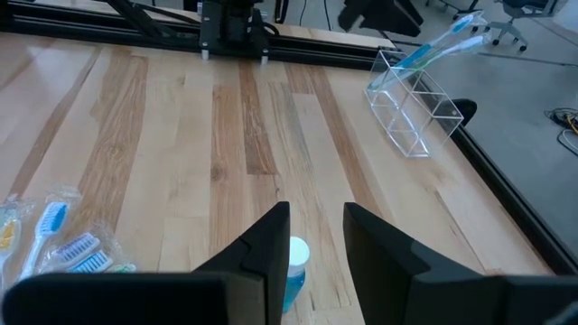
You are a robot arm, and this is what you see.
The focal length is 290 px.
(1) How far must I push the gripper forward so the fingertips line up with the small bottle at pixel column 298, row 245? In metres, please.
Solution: About 0.079 metres.
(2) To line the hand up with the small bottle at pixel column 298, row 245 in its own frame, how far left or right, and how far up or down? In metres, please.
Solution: 0.004 metres to the left, 0.072 metres down.
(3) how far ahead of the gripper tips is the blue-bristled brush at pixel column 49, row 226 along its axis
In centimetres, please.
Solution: About 11.0 centimetres.
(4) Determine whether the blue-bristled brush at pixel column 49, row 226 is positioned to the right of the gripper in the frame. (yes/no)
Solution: No.
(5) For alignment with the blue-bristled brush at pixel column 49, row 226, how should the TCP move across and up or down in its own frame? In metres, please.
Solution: 0.209 metres to the left, 0.077 metres down.
